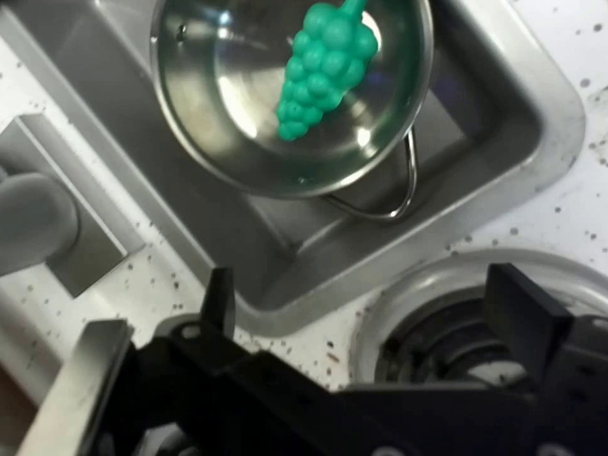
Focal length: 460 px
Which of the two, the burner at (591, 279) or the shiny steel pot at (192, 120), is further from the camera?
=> The shiny steel pot
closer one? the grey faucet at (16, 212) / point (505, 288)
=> Point (505, 288)
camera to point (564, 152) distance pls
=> Approximately 197 millimeters
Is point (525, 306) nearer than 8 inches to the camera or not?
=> Yes
